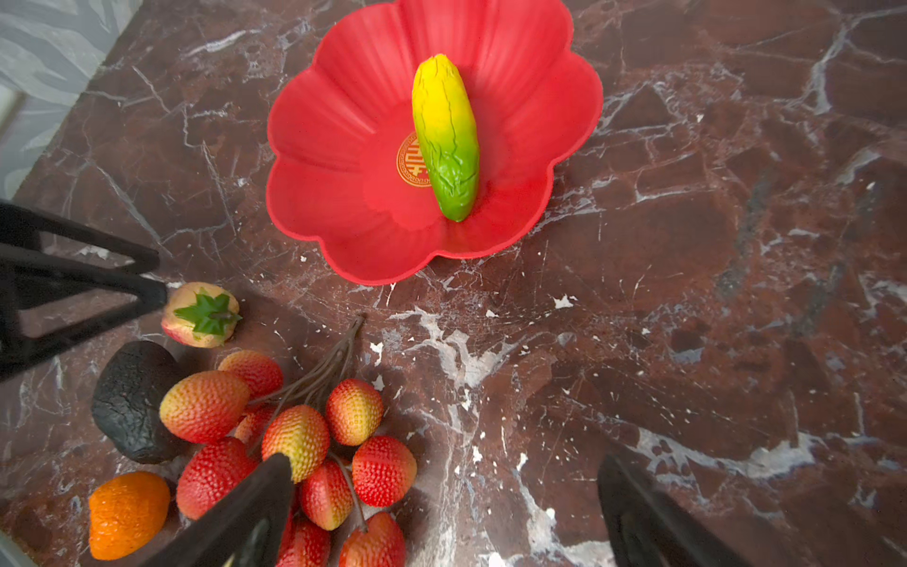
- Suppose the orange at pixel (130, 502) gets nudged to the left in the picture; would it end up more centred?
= no
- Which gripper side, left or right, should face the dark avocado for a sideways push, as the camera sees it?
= left
